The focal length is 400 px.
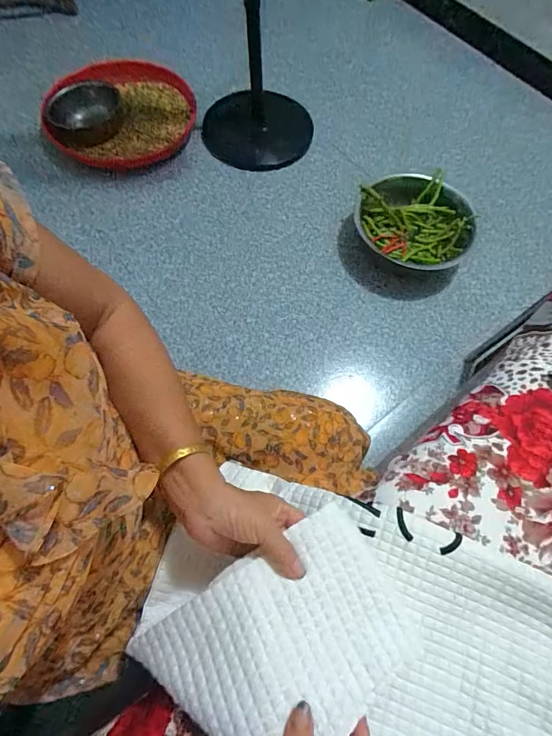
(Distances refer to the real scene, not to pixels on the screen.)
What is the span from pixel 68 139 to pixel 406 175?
94.9 centimetres

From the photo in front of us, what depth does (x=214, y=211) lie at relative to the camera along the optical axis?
44.48 inches

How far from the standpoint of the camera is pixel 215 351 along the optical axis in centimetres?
98.2

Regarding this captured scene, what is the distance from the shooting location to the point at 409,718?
0.352 metres

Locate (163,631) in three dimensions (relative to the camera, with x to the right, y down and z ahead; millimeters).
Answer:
(-102, 238, 360)

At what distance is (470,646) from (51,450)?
40.1cm

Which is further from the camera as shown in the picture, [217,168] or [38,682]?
[217,168]

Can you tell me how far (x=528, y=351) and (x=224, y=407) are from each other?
1.320 feet

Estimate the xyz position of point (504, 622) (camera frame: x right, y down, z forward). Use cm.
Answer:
(21.5, 23.9, 37.6)

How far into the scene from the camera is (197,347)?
0.983 meters

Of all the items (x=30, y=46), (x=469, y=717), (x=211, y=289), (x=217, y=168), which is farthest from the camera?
(x=30, y=46)

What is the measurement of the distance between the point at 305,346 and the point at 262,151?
69.9 cm

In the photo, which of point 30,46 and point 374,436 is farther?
point 30,46

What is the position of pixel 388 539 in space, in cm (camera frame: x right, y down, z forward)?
(11.2, 17.0, 39.5)

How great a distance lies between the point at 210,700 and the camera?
0.325 metres

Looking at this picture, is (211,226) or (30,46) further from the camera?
(30,46)

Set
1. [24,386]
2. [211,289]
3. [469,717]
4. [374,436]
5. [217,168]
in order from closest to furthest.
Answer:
[24,386] < [469,717] < [374,436] < [211,289] < [217,168]

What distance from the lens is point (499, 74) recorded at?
4.288ft

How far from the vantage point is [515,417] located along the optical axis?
45.7 cm

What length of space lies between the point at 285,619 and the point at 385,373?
0.720 metres

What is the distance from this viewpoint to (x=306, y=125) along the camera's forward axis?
4.093ft

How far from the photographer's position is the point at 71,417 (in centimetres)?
24.2

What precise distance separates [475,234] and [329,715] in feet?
3.542
